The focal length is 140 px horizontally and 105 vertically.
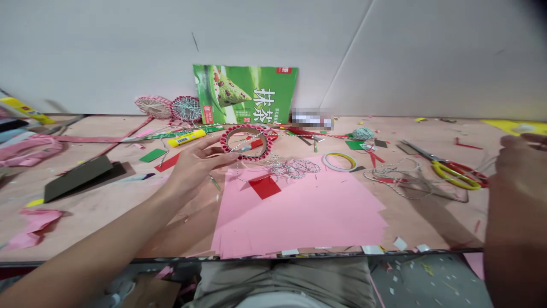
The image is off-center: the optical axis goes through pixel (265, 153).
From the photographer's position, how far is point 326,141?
0.473 meters

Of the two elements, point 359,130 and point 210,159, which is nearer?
point 210,159

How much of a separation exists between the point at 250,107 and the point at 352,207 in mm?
493

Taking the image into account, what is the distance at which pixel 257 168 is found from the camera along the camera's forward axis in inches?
14.43

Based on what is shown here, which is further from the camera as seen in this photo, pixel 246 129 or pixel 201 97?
pixel 201 97

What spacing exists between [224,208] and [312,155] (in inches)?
11.93

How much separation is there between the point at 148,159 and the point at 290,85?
1.740 feet

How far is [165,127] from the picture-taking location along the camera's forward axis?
50.7 cm

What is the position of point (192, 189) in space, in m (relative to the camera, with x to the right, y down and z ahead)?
(-0.116, 0.077, 0.215)

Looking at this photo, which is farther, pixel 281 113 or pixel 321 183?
pixel 281 113

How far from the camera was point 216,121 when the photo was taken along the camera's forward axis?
0.518m

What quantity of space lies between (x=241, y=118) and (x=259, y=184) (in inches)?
13.58

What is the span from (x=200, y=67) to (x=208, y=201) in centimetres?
50.3

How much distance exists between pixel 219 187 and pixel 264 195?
108 millimetres

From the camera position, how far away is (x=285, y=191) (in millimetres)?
316

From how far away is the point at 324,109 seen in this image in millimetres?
556

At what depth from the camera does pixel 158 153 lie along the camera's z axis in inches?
15.84

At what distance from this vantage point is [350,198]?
12.09 inches

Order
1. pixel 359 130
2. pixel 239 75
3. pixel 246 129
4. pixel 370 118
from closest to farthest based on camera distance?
pixel 246 129
pixel 239 75
pixel 359 130
pixel 370 118

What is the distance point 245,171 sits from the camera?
359 mm

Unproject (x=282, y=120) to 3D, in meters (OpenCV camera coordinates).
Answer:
(0.070, -0.170, 0.530)

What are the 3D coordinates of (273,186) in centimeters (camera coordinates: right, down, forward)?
(2.1, 10.5, 32.5)

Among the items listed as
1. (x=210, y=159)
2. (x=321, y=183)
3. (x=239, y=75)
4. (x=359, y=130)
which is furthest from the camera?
(x=359, y=130)
